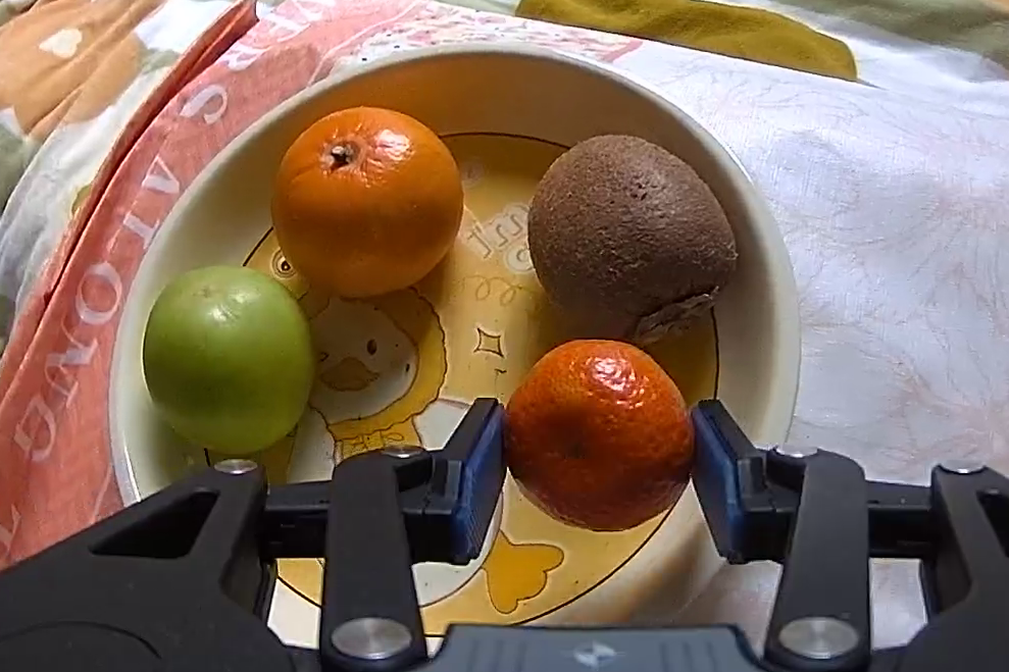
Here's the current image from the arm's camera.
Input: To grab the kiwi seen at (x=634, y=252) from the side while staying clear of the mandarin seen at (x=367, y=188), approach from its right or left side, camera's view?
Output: Right
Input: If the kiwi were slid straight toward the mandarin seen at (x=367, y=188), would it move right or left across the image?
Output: Left
